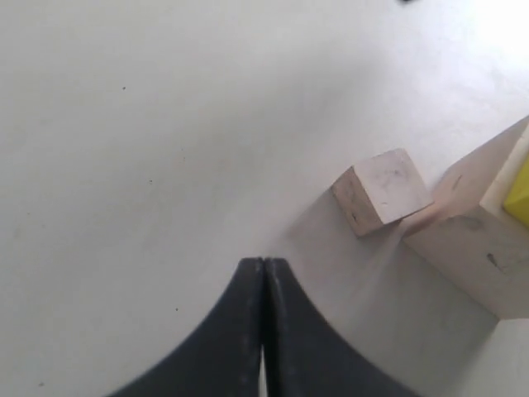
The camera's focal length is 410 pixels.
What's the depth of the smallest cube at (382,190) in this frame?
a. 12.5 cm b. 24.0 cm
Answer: b.
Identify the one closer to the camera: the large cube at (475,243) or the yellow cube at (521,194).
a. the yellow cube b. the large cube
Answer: a.
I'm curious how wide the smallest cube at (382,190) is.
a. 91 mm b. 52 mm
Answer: b.
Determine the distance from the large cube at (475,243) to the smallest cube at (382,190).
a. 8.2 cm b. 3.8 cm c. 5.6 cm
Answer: c.
